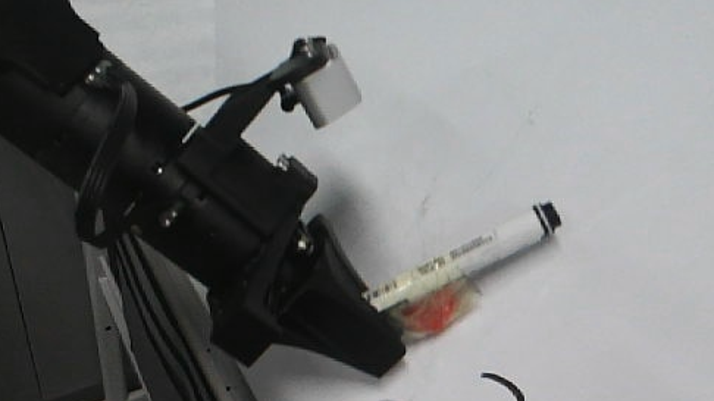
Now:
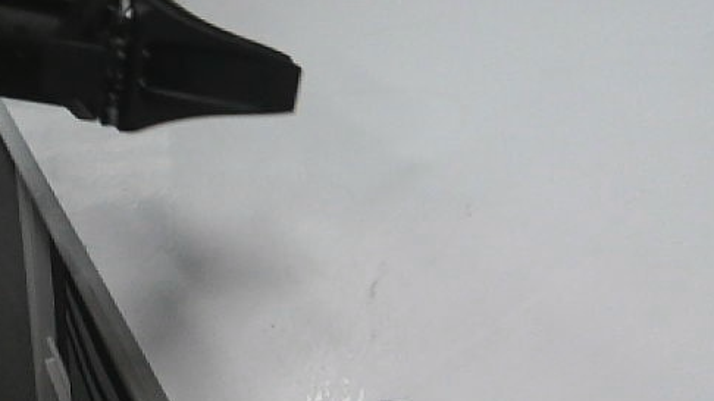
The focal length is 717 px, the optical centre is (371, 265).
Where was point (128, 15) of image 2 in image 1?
moved
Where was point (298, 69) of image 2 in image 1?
moved
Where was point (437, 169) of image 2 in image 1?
[495, 72]
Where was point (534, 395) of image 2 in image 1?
[601, 321]
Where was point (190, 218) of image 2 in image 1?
hidden
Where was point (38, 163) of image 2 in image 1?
hidden
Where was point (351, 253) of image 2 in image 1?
[401, 167]
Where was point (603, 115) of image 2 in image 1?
[690, 4]
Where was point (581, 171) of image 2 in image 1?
[662, 69]
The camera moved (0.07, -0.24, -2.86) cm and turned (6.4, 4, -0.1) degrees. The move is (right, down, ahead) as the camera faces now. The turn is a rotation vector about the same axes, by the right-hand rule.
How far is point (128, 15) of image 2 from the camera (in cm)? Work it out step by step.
Match in image 1: it moved, so can't triangulate
Depth by eye ≈ 28.5 cm
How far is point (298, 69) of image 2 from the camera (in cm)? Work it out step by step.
Match in image 1: it moved, so can't triangulate
Depth by eye ≈ 30.9 cm
